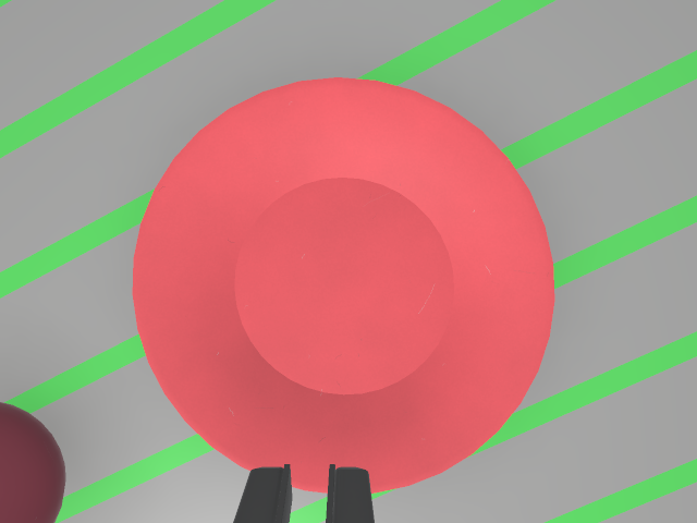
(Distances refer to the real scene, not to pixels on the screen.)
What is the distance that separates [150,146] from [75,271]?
59 millimetres

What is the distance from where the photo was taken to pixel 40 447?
0.204 metres

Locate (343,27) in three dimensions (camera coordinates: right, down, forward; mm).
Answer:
(-2, -84, 202)

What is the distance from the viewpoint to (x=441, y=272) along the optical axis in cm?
20.7

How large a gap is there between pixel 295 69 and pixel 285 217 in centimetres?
5.4

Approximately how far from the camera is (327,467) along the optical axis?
209 millimetres

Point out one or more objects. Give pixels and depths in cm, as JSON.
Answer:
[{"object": "plate", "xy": [343, 283], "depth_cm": 21.1}]

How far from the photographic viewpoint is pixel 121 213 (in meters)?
0.219

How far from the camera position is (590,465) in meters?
0.216

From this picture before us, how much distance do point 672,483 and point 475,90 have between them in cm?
16.9

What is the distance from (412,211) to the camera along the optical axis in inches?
8.07

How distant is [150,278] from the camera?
0.203 metres

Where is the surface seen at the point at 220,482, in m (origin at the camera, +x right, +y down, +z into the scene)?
(-0.052, 0.090, 0.232)

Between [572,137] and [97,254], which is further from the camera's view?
[97,254]

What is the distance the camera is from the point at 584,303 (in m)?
0.208

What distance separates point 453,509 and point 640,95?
172mm
